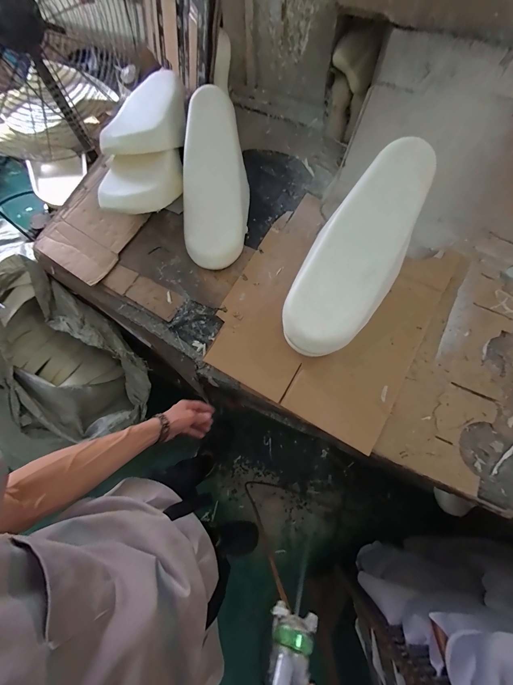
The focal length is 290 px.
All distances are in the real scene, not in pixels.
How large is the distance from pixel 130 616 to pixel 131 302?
709 millimetres

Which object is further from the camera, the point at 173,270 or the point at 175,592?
the point at 173,270

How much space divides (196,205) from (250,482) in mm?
1173

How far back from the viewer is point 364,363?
73.3cm

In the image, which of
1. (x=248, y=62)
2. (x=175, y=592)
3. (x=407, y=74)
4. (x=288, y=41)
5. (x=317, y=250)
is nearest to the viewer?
(x=175, y=592)

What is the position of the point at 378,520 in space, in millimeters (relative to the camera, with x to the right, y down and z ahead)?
(524, 762, 1232)

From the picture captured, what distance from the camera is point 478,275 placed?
0.81 metres

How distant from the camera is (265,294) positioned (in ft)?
2.67

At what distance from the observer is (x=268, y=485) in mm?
1340

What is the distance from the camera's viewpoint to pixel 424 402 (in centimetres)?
70.7

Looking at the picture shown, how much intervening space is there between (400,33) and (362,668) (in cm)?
209.9

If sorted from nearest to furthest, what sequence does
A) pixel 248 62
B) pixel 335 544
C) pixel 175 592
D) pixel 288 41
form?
pixel 175 592
pixel 288 41
pixel 248 62
pixel 335 544

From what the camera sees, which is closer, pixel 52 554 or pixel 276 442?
pixel 52 554

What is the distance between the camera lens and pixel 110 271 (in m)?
0.84

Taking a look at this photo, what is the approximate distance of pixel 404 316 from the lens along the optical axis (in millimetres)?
775

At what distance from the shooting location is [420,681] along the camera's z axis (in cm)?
58.6

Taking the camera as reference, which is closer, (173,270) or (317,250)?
(317,250)

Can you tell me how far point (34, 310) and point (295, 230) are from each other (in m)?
1.04

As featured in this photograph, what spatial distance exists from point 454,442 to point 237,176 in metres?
0.88

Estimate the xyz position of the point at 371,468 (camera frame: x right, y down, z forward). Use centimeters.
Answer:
(52.2, 57.2, 130.8)

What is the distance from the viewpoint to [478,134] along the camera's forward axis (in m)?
0.73

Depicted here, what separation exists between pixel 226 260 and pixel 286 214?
0.24 meters

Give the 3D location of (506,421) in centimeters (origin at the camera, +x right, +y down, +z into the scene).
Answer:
(63.5, 20.0, 73.0)
